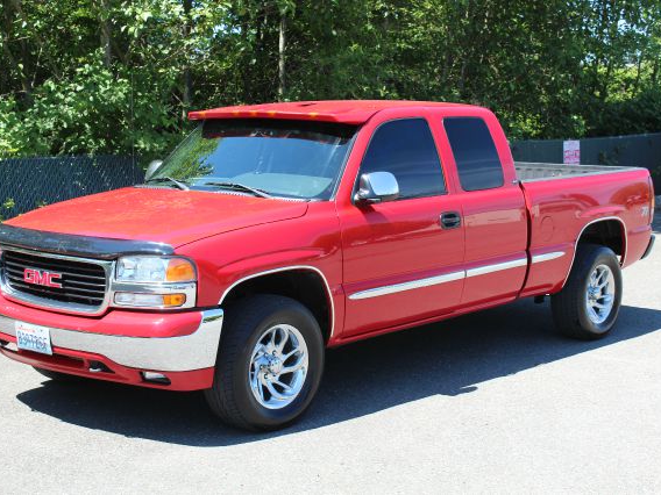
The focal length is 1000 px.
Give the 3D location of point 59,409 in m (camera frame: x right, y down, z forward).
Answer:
(-1.65, 0.99, 6.11)

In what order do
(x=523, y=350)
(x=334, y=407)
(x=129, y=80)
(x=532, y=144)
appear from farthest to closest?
(x=532, y=144) > (x=129, y=80) > (x=523, y=350) > (x=334, y=407)

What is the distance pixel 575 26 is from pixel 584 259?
37.6 ft

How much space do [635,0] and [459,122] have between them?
13328 millimetres

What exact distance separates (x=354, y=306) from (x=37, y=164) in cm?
506

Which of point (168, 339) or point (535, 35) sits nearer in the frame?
point (168, 339)

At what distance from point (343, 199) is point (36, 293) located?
188 centimetres

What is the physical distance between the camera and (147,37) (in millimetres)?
11775

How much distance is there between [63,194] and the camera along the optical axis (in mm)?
10199

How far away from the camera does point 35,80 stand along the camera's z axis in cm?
1314

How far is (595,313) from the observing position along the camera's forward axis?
8179 millimetres

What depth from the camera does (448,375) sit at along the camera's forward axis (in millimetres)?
6993

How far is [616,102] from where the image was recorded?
21.2 m

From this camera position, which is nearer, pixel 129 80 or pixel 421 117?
pixel 421 117

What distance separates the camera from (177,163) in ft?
22.7

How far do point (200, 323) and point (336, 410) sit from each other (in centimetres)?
131

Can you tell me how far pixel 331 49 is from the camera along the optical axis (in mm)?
13376

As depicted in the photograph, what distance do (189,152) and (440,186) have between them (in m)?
1.74

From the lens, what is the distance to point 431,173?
674 cm

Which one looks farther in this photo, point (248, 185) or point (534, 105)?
point (534, 105)

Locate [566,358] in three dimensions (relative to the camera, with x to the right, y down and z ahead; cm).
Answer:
(176, 83, 752)

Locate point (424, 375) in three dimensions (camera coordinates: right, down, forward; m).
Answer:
(0.65, 0.90, 6.99)

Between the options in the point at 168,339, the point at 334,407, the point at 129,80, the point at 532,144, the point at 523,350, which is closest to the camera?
the point at 168,339
